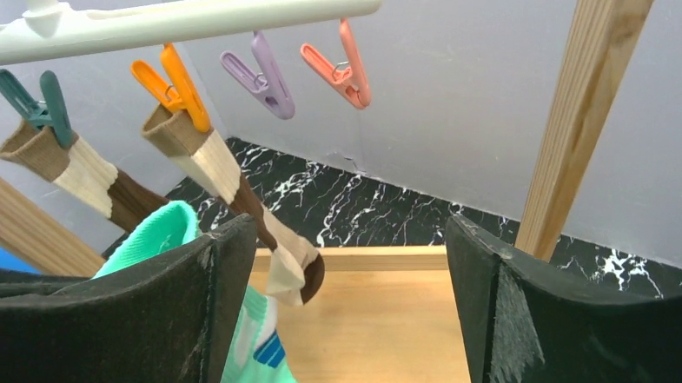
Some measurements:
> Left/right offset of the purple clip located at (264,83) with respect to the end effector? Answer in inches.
2.5 inches left
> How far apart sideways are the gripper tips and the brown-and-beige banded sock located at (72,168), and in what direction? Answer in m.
0.203 metres left
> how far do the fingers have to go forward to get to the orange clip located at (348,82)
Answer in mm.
Roughly 128 millimetres
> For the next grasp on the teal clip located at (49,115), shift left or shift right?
Left
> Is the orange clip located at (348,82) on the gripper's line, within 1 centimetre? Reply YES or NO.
NO
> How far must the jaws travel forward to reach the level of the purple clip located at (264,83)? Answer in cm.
Roughly 13.4 centimetres
